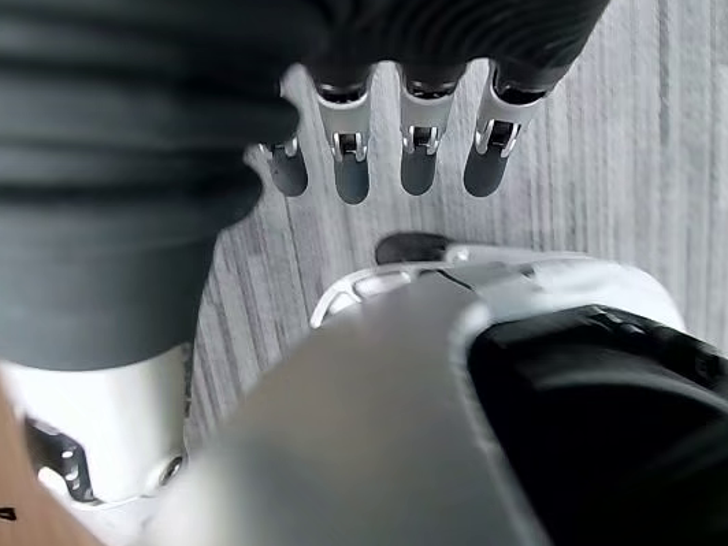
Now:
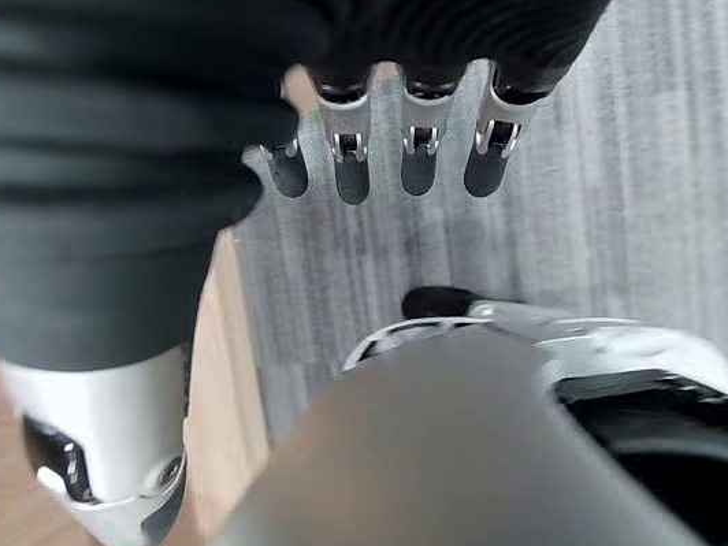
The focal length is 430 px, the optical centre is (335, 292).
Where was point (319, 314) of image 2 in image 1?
hidden
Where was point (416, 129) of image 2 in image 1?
on the gripper
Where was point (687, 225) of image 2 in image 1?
hidden
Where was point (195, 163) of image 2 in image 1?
on the gripper
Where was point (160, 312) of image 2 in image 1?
on the gripper
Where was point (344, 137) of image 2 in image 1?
on the gripper
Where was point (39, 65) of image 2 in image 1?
on the gripper
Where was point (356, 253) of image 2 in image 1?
hidden
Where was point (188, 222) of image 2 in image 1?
on the gripper
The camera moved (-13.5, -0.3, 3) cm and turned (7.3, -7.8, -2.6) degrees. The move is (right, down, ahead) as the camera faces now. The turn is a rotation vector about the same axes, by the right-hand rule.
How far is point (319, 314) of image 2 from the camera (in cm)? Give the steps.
In image 1: hidden, so can't triangulate
Depth by eye ≈ 61.2 cm
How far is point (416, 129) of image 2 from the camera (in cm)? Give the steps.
In image 1: it moves with the camera, so can't triangulate
Depth by eye ≈ 14.3 cm
